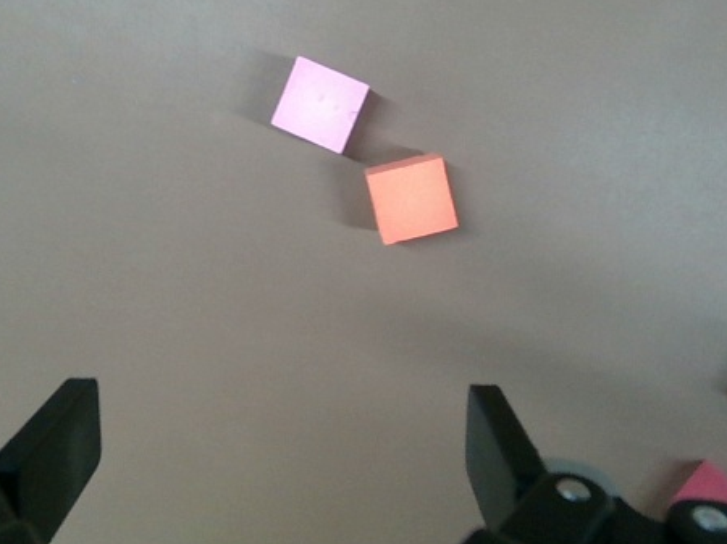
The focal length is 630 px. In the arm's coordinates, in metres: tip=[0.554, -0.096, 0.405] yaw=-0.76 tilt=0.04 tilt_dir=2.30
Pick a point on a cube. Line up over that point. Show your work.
Cube: at (320, 105)
Where the gripper would land: (328, 211)
Error right in the picture ~ -0.003 m
Error up in the picture ~ 0.094 m
Picture right, in the arm's axes = (cos(yaw), sin(yaw)) = (cos(-0.76), sin(-0.76)) = (0.725, -0.689)
Picture up, in the arm's axes = (-sin(yaw), cos(yaw)) = (0.689, 0.725)
Move = error right * picture right + error up * picture up = -0.003 * (0.725, -0.689) + 0.094 * (0.689, 0.725) = (0.063, 0.070) m
Goal = tip + move = (0.554, -0.096) + (0.063, 0.070) = (0.617, -0.026) m
Distance to move = sqrt(0.063**2 + 0.070**2) = 0.094 m
Lined up before the move (within 0.02 m)? 0.094 >= 0.02, so no
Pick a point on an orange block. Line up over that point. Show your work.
Orange block: at (409, 189)
Where the gripper would land: (328, 211)
Error right in the picture ~ 0.069 m
Error up in the picture ~ 0.025 m
Picture right, in the arm's axes = (cos(yaw), sin(yaw)) = (cos(-0.76), sin(-0.76)) = (0.725, -0.689)
Picture up, in the arm's axes = (-sin(yaw), cos(yaw)) = (0.689, 0.725)
Move = error right * picture right + error up * picture up = 0.069 * (0.725, -0.689) + 0.025 * (0.689, 0.725) = (0.067, -0.029) m
Goal = tip + move = (0.554, -0.096) + (0.067, -0.029) = (0.621, -0.125) m
Distance to move = sqrt(0.067**2 + (-0.029)**2) = 0.073 m
Lined up before the move (within 0.02 m)? 0.073 >= 0.02, so no
